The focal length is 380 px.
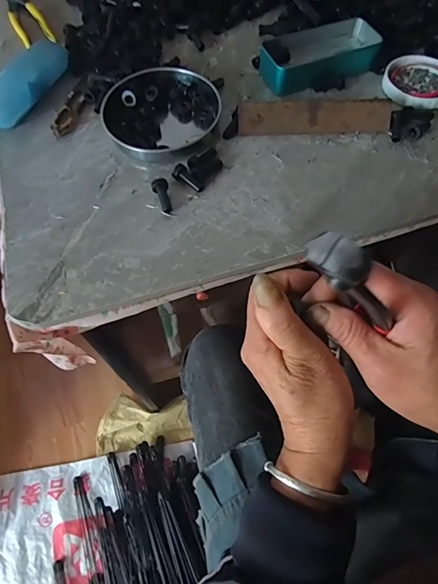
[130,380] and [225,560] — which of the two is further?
[130,380]

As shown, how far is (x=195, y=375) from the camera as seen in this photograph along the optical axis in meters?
0.516

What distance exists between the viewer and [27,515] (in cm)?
97.8

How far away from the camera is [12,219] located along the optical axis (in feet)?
1.379

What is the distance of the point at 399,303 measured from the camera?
221 millimetres

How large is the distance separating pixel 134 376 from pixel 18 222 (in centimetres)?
72.6

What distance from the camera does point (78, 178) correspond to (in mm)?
444

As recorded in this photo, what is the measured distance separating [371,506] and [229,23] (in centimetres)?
66.9

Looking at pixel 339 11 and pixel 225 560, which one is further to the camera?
pixel 339 11

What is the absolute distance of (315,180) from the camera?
0.436 m

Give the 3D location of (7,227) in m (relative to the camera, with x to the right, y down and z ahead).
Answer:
(-0.230, -0.071, 0.417)

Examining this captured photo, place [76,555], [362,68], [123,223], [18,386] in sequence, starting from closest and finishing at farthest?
[123,223], [362,68], [76,555], [18,386]

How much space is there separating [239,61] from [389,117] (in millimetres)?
225

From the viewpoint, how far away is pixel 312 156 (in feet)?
1.487

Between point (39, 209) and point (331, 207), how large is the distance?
321 millimetres

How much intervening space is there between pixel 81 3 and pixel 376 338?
70.1 cm

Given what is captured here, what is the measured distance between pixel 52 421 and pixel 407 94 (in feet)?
3.684

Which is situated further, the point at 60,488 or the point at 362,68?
the point at 60,488

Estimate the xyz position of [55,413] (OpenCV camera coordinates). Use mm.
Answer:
(-471, 351, 1100)

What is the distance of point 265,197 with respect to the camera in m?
0.426

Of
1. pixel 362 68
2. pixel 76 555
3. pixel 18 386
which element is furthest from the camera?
pixel 18 386

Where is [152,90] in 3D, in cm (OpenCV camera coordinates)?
(-8.3, -25.2, 47.8)

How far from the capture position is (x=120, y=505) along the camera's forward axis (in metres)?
0.945
